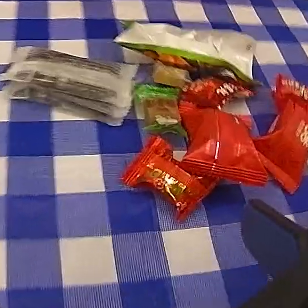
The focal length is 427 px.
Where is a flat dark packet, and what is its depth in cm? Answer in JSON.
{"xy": [67, 85], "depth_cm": 26.6}
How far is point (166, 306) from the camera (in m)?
0.196
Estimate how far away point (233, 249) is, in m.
0.222
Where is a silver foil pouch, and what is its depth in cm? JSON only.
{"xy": [186, 43], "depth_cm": 30.8}
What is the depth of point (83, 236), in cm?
21.9
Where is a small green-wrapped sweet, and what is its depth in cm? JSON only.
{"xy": [159, 109], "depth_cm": 27.2}
